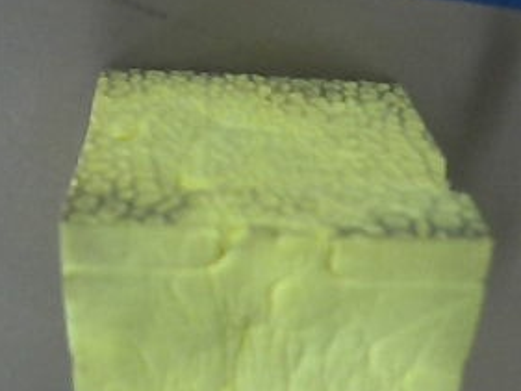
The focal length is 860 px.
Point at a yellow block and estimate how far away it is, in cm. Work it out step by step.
Position in the image: (277, 317)
Edges: (65, 313), (481, 313)
Apparent size = 481 − 65 = 416 px
True size ≈ 5.8 cm
Depth = focal length × true size ÷ apparent size = 860 × 5.8 ÷ 416 = 12.0 cm
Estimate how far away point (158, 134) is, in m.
0.14
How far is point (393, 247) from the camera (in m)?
0.12
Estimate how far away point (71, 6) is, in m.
0.16
